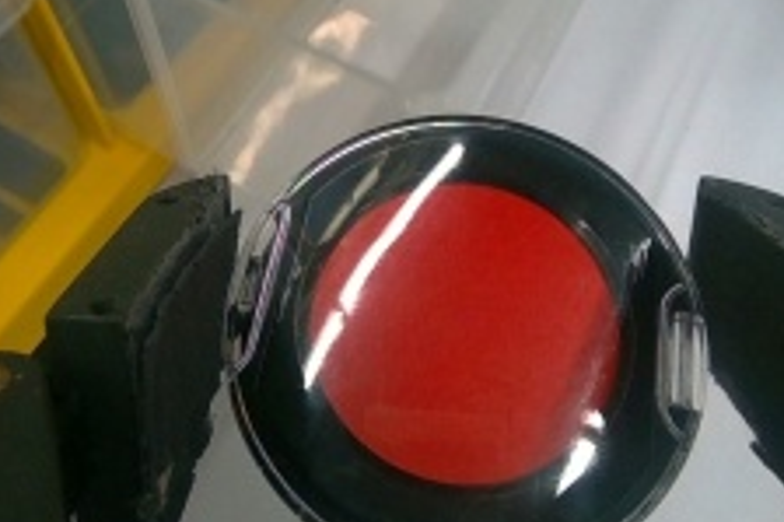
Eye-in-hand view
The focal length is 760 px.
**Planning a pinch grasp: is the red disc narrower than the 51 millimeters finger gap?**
Yes

